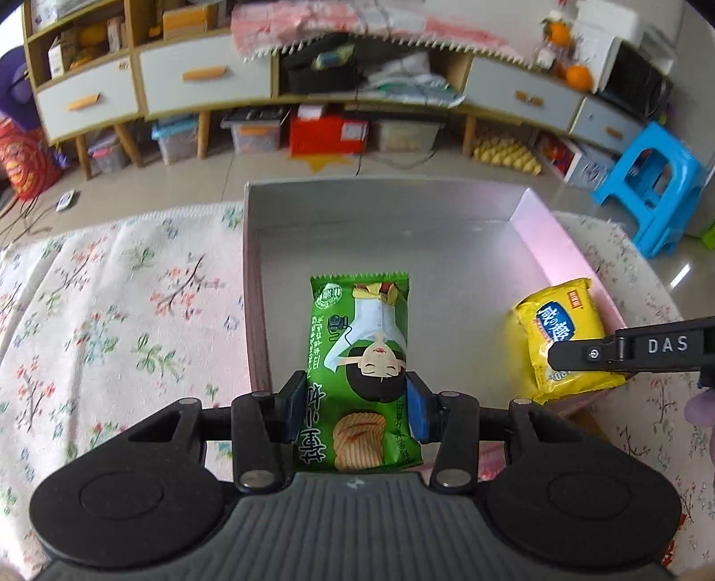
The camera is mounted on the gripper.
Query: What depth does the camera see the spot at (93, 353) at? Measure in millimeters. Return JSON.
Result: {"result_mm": 184}
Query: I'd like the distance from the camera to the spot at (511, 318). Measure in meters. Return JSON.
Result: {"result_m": 0.244}
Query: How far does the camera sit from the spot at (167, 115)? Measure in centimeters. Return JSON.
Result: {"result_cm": 76.5}
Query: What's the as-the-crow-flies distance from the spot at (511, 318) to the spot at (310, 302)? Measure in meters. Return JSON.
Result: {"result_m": 0.156}
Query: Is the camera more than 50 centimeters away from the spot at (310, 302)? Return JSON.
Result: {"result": false}
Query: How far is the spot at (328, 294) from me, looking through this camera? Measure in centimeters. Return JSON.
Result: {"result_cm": 15.6}
